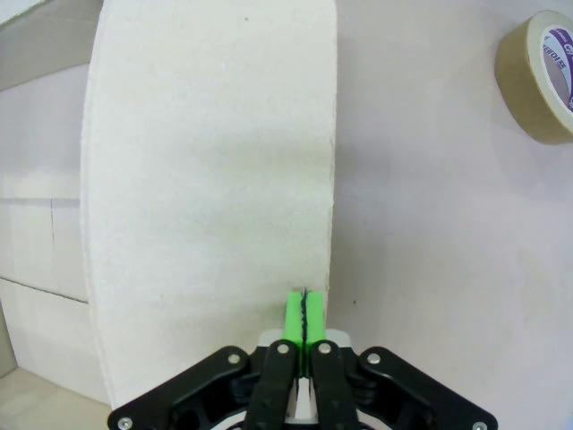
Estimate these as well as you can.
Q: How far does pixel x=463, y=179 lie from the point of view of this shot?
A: 22.8 cm
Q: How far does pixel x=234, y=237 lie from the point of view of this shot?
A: 13.6 cm
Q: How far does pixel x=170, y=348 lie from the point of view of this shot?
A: 14.5 cm
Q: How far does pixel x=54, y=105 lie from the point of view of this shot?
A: 25.4 cm
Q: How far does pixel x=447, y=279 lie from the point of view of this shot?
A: 23.7 cm
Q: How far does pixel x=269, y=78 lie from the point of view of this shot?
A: 12.8 cm
